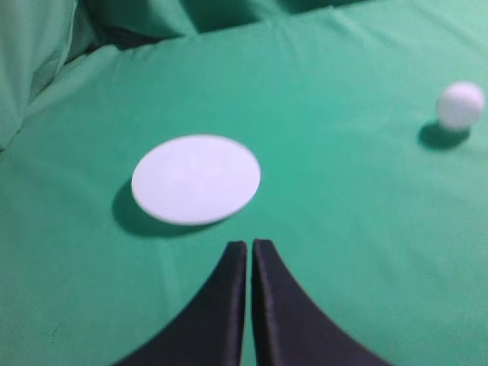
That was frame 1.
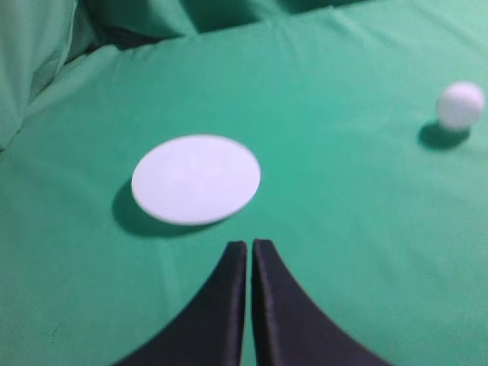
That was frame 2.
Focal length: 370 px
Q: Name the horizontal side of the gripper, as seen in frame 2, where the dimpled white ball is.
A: right
